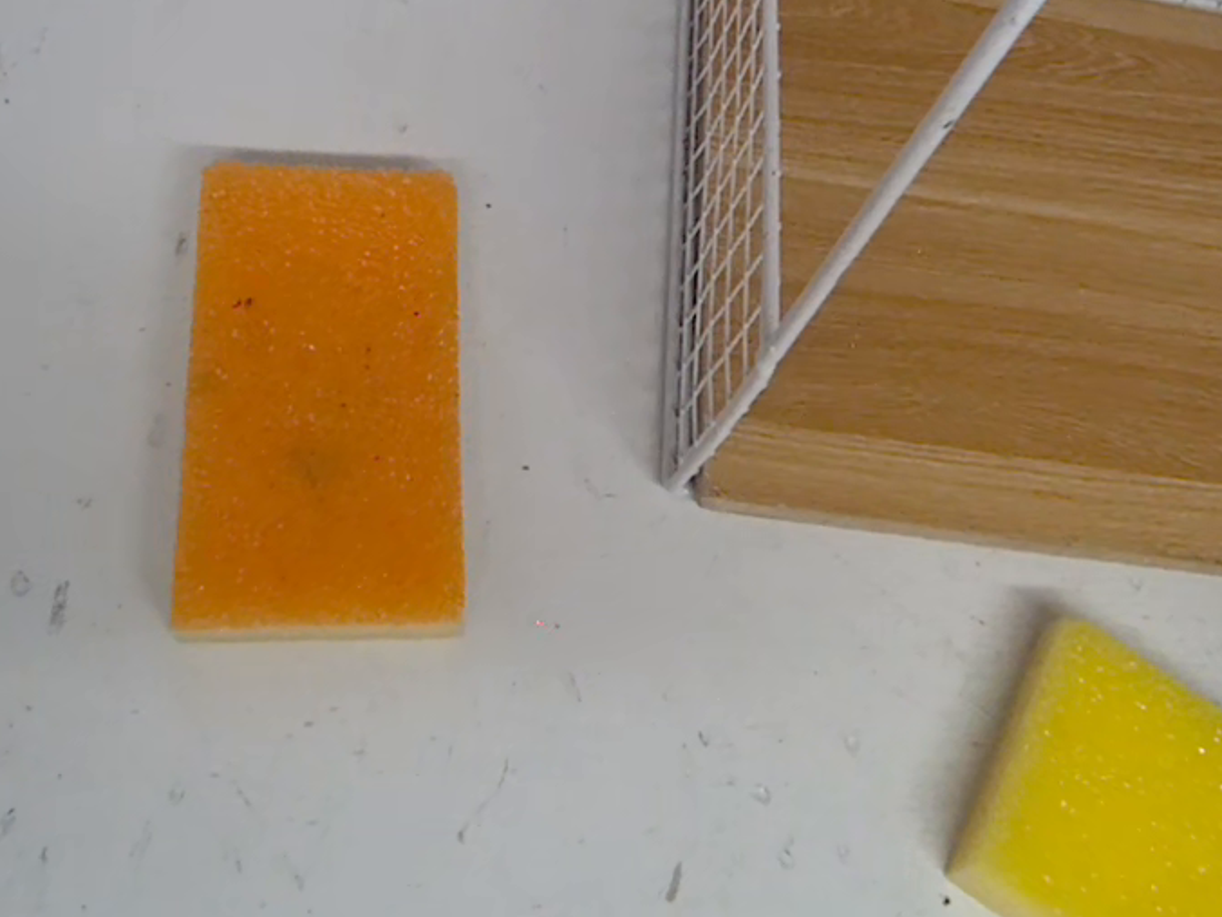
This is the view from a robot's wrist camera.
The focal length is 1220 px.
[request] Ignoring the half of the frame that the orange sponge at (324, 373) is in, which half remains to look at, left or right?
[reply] Right
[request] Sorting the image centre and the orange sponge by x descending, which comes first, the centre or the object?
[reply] The centre
